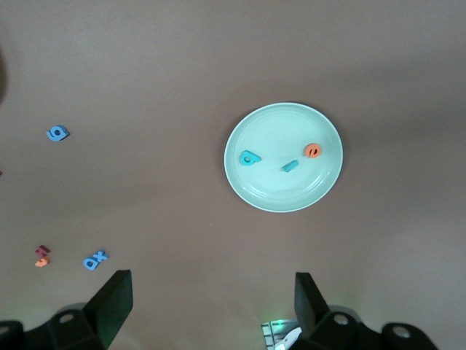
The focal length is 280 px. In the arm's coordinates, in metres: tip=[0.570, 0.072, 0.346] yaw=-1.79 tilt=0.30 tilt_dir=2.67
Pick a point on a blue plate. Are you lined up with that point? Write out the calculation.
Blue plate: at (266, 145)
Spot straight below the gripper: (241, 131)
Offset right in the image ≈ 0.043 m
Offset up in the image ≈ -0.026 m
Image right, in the arm's axes = (cos(yaw), sin(yaw)) = (cos(-1.79), sin(-1.79)) = (-0.217, -0.976)
Image up, in the arm's axes = (-sin(yaw), cos(yaw)) = (0.976, -0.217)
Move = offset right · image right + offset up · image up = 0.043 · (-0.217, -0.976) + (-0.026) · (0.976, -0.217) = (-0.035, -0.036) m
Goal = tip + move = (0.570, 0.072) + (-0.035, -0.036) = (0.535, 0.036) m
Distance to move = √((-0.035)² + (-0.036)²) = 0.050 m
Lined up (within 0.02 m)? 0.050 ≥ 0.02, so no
